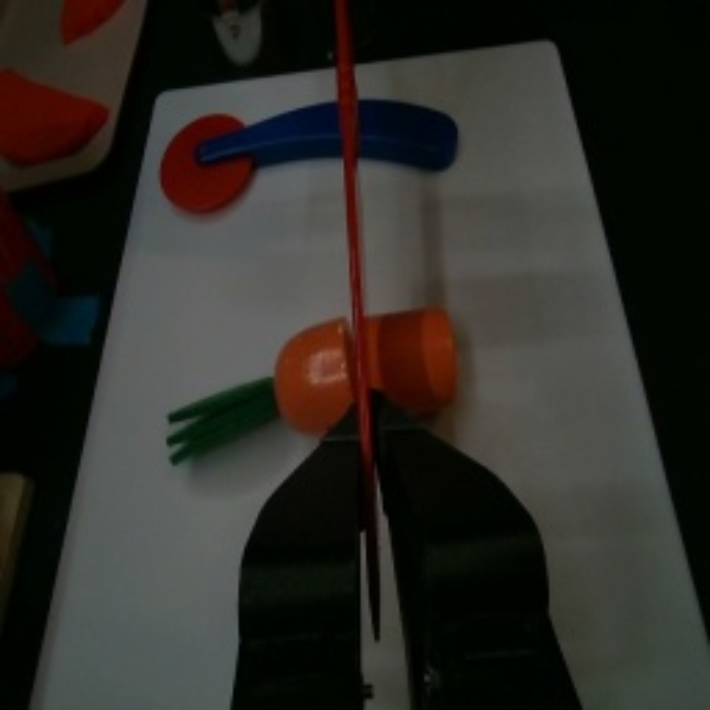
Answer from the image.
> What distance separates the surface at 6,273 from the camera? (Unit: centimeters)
I'd say 20.4 cm.
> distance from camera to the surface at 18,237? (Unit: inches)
Somewhere near 8.3 in.
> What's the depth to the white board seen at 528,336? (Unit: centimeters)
Somewhere near 19.7 cm.
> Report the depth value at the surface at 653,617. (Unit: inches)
6.2 in from the camera.
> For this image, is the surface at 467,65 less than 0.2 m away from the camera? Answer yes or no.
no
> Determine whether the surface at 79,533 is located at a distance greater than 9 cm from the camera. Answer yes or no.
yes
